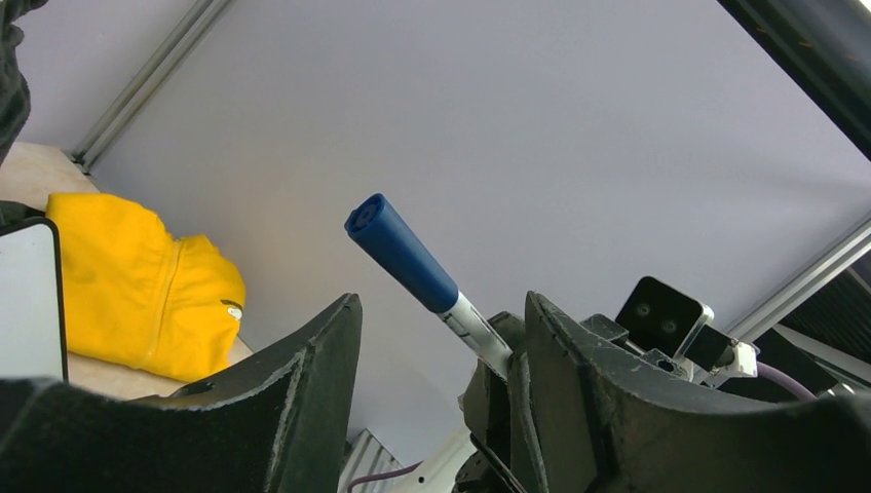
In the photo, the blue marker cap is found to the left of the gripper.
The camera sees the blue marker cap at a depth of 3.9 inches.
